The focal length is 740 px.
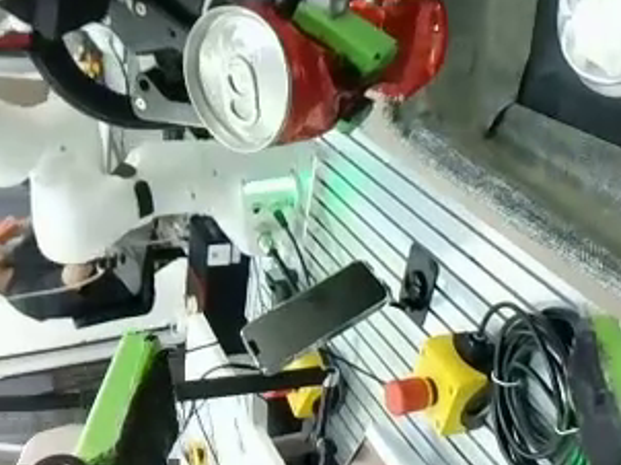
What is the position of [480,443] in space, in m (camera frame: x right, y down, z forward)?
(0.173, 0.223, 0.746)

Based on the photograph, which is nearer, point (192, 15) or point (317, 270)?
point (192, 15)

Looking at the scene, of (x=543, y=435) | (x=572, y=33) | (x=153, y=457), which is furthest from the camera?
(x=543, y=435)

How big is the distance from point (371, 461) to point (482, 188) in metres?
0.571

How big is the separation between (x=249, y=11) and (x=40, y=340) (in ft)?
13.203

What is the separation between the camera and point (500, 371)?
27.16 inches

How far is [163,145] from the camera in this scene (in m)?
1.094

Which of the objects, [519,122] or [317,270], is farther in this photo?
[317,270]

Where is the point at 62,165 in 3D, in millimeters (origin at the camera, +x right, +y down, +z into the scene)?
(-346, -87, 999)

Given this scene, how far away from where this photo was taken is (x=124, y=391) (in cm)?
12.2

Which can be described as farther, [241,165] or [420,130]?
[241,165]

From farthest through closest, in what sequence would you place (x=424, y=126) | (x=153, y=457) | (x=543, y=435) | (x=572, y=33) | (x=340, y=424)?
(x=340, y=424) → (x=543, y=435) → (x=424, y=126) → (x=572, y=33) → (x=153, y=457)

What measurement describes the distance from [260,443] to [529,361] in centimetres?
57.3

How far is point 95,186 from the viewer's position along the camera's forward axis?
1.021 metres

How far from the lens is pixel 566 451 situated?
599 mm

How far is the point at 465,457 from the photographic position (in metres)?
0.771

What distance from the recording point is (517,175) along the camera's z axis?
0.400m

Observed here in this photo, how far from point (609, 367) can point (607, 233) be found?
0.825 feet

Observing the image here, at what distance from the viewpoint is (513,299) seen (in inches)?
27.57

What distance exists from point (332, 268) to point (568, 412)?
1.706 feet

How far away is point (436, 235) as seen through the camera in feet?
2.668

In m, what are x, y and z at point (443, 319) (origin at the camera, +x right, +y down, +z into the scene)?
(0.145, 0.098, 0.813)

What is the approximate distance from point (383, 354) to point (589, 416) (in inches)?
32.57
